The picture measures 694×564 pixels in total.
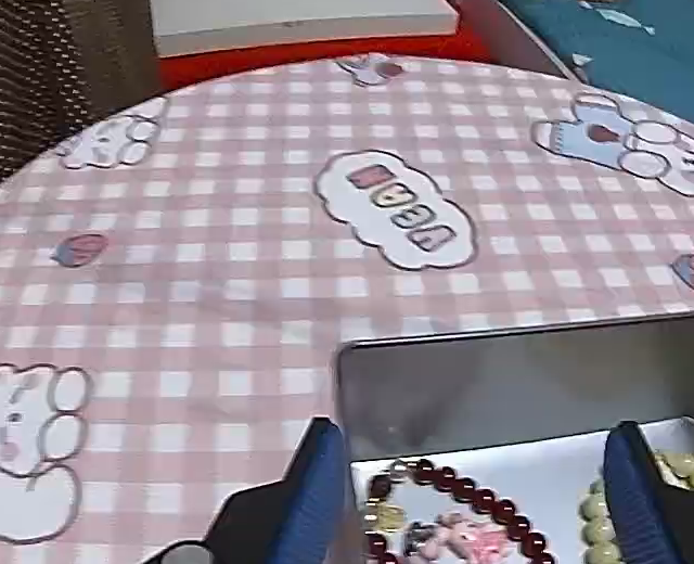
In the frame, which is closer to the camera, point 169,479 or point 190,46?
point 169,479

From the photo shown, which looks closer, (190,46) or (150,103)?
(150,103)

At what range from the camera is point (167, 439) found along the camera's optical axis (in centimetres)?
23.2

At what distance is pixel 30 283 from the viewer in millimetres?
284

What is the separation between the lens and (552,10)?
120.1 cm

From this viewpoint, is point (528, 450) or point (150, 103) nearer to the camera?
point (528, 450)

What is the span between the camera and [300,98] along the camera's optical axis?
394 millimetres

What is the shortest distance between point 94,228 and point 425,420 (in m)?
0.194

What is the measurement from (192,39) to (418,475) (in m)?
1.125

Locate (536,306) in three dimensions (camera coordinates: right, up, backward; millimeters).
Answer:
(81, -11, -280)

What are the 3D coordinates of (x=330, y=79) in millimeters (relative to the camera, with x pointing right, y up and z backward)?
(-13, 127, -409)

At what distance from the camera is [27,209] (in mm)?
320

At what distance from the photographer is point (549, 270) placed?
0.296 meters

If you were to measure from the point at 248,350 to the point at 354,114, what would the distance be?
0.584 ft

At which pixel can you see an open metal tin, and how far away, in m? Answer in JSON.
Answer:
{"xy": [538, 372], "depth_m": 0.196}

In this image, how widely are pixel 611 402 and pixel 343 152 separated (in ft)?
0.661

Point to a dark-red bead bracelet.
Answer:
(538, 546)

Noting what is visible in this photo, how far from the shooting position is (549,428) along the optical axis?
22.4 centimetres

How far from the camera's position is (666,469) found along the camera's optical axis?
0.701 feet

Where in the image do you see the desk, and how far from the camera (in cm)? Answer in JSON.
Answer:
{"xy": [211, 264], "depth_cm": 29.5}
